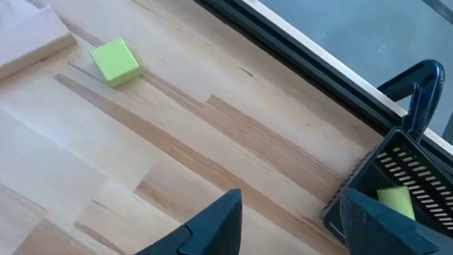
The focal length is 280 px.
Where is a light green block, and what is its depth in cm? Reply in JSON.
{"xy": [114, 60], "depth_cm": 24.0}
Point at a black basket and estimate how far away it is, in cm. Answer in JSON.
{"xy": [397, 164], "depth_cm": 27.4}
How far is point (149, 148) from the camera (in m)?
0.248
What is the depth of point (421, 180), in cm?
26.8
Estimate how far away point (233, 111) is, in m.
0.271
